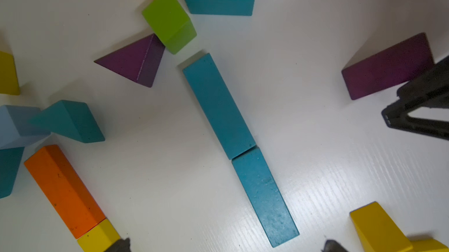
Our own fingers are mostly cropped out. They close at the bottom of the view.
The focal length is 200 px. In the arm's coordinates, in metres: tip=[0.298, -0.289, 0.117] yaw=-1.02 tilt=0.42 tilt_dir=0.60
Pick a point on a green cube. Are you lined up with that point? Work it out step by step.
Green cube: pixel (167, 19)
Where the gripper would land: (229, 187)
Gap right in the image ≈ -0.050 m
Gap up in the image ≈ 0.139 m
Image right, in the arm's axes = (cos(yaw), sin(yaw)) = (cos(-1.02), sin(-1.02)) = (0.523, -0.852)
Image up, in the arm's axes = (-sin(yaw), cos(yaw)) = (0.852, 0.523)
Move = gap right * image right + gap up * image up = -0.050 * (0.523, -0.852) + 0.139 * (0.852, 0.523) = (0.092, 0.115) m
New position = tip + move = (0.298, -0.289) + (0.092, 0.115) = (0.390, -0.174) m
Length of the move = sqrt(0.092^2 + 0.115^2) = 0.147 m
Lined up (within 0.02 m)? 0.147 >= 0.02, so no
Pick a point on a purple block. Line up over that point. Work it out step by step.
Purple block: pixel (391, 68)
Where the gripper would land: (229, 187)
Gap right in the image ≈ 0.133 m
Gap up in the image ≈ 0.102 m
Image right, in the arm's axes = (cos(yaw), sin(yaw)) = (cos(-1.02), sin(-1.02)) = (0.523, -0.852)
Image up, in the arm's axes = (-sin(yaw), cos(yaw)) = (0.852, 0.523)
Move = gap right * image right + gap up * image up = 0.133 * (0.523, -0.852) + 0.102 * (0.852, 0.523) = (0.156, -0.060) m
New position = tip + move = (0.298, -0.289) + (0.156, -0.060) = (0.454, -0.349) m
Length of the move = sqrt(0.156^2 + (-0.060)^2) = 0.167 m
Already lined up (within 0.02 m)? 0.167 >= 0.02, so no
